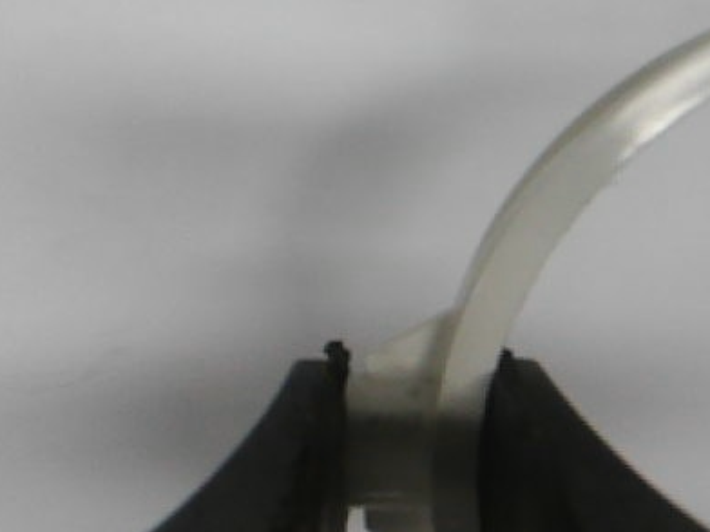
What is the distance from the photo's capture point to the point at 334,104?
22.6 centimetres

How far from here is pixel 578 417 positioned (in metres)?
0.10

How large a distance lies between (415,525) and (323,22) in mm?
139

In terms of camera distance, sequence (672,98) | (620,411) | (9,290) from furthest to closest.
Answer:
(620,411) > (9,290) > (672,98)

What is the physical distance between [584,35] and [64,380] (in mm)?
160

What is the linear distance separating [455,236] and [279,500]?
15.5 centimetres

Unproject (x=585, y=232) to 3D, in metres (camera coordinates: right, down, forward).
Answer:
(0.063, -0.009, 0.240)

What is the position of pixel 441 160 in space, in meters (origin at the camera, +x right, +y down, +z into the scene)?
(0.023, -0.028, 0.232)

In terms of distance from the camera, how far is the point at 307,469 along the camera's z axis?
0.307 feet

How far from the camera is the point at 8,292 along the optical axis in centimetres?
21.9

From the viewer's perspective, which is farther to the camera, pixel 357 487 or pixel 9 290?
pixel 9 290

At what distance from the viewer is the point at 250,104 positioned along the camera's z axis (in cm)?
22.3

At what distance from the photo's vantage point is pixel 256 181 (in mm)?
225

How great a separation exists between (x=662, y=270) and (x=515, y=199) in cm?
14.6

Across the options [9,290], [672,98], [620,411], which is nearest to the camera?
[672,98]

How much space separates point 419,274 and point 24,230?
3.83 inches

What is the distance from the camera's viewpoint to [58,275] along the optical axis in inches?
8.66

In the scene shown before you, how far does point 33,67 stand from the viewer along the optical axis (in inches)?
8.44

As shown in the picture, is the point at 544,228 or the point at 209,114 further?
the point at 209,114

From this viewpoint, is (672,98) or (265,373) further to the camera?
(265,373)

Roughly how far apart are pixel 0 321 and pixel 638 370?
16.6cm

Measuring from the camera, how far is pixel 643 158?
240mm

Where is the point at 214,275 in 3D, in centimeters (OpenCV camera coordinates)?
(-3.5, 0.2, 22.6)
